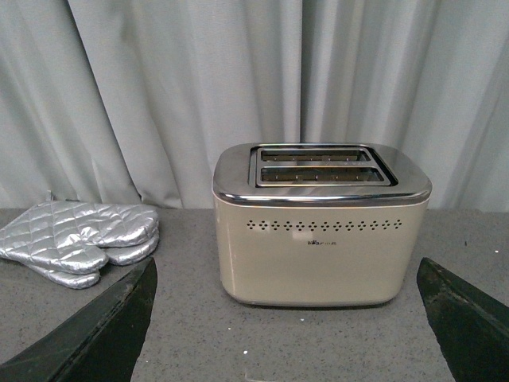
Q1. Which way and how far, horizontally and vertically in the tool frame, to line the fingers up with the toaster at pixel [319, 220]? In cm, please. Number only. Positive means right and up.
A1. (6.0, -12.3)

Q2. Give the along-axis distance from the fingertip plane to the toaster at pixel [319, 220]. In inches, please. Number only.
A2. 8.0

